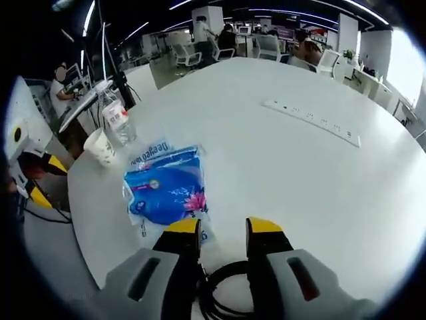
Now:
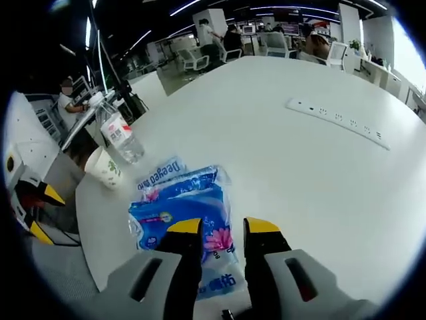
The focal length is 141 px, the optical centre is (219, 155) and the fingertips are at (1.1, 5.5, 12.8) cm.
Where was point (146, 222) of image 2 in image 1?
[137, 189]
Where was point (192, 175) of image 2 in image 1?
[177, 153]
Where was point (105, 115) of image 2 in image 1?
[104, 101]
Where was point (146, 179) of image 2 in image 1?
[138, 156]
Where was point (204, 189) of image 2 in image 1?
[185, 160]
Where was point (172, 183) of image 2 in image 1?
[160, 158]
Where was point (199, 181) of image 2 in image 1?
[182, 156]
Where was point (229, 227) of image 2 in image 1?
[203, 190]
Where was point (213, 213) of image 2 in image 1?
[192, 179]
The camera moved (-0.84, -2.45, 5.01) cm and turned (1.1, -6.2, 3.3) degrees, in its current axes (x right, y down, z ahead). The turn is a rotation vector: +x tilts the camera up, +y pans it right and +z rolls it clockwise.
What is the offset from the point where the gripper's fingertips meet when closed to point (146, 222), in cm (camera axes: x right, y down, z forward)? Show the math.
Same point in image 1: (137, 189)
Lens distortion: too large to triangulate
Estimated depth ≈ 15.4 cm
Right of the camera ≈ -9.7 cm
Down from the camera ≈ 8.8 cm
Offset = (right, down, depth) - fingertips = (-9.7, 8.8, 15.4) - (1.1, 5.5, 12.8) = (-10.8, 3.3, 2.6) cm
Would the fingertips close on that exact spot? no
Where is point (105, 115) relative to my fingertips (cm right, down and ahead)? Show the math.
Same point in image 1: (104, 101)
Lens distortion: too large to triangulate
Estimated depth ≈ 18.9 cm
Right of the camera ≈ -21.2 cm
Down from the camera ≈ -7.6 cm
Offset = (right, down, depth) - fingertips = (-21.2, -7.6, 18.9) - (1.1, 5.5, 12.8) = (-22.3, -13.1, 6.1) cm
Would the fingertips close on that exact spot? no
